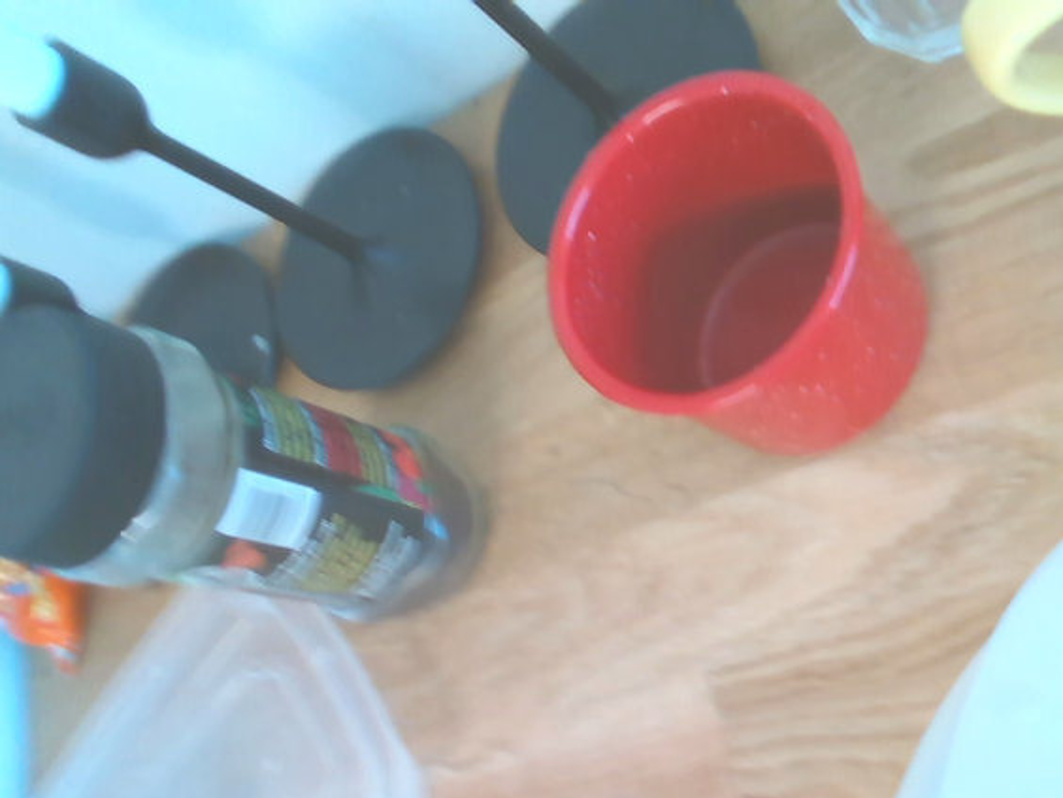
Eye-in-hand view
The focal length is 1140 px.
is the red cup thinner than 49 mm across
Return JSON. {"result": false}
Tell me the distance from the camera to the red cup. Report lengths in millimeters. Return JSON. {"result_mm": 355}
